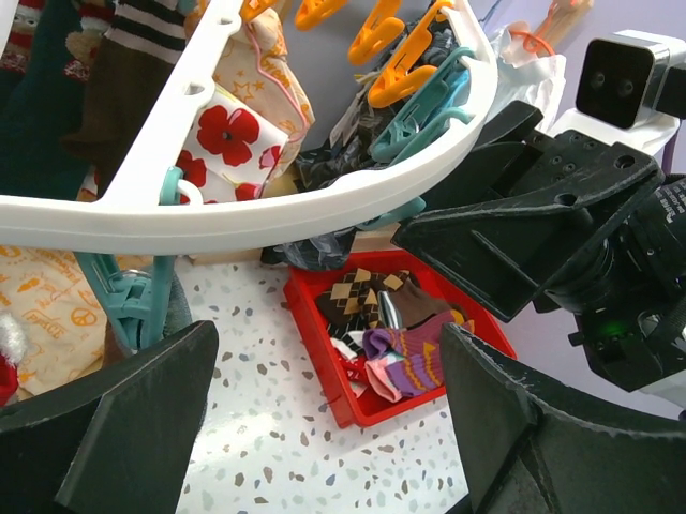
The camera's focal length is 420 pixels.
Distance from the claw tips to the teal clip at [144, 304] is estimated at 0.062 m.
